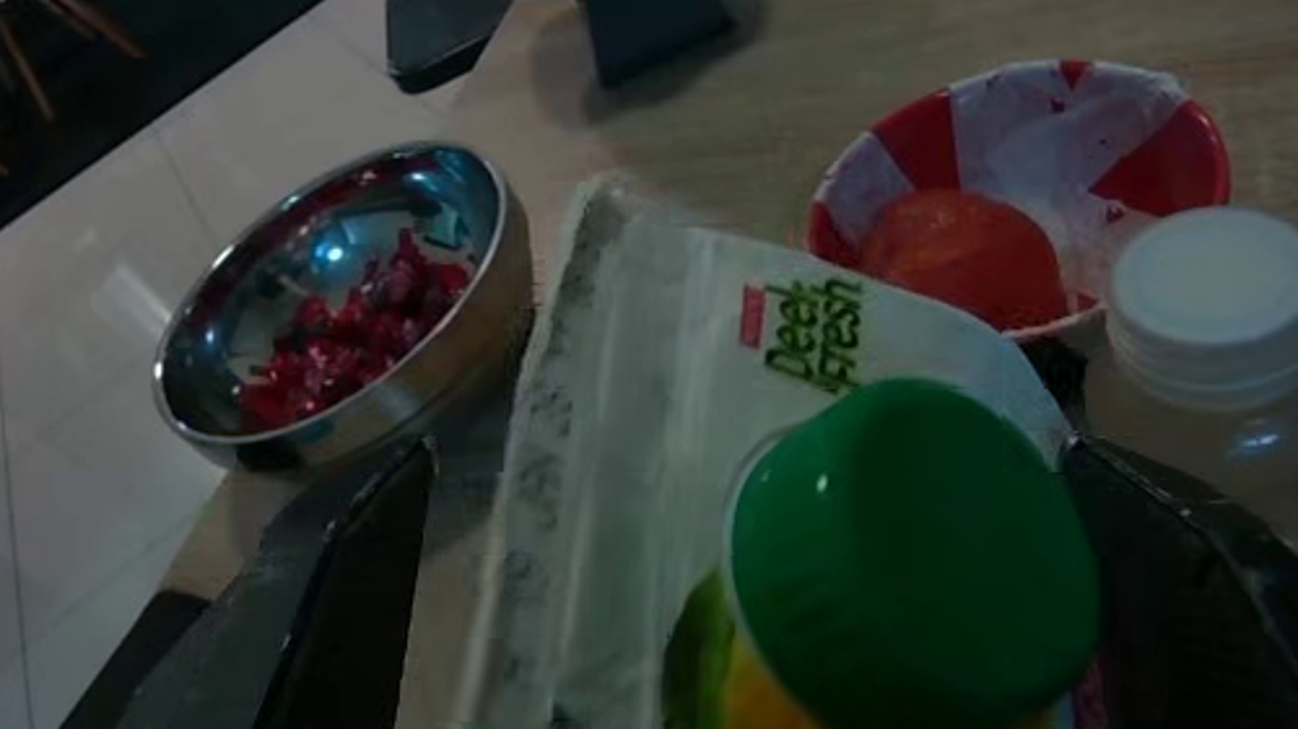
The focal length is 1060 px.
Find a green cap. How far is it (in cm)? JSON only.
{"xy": [909, 561], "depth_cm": 8.2}
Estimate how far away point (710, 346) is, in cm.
11.5
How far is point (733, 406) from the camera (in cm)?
11.1
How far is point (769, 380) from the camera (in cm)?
11.3
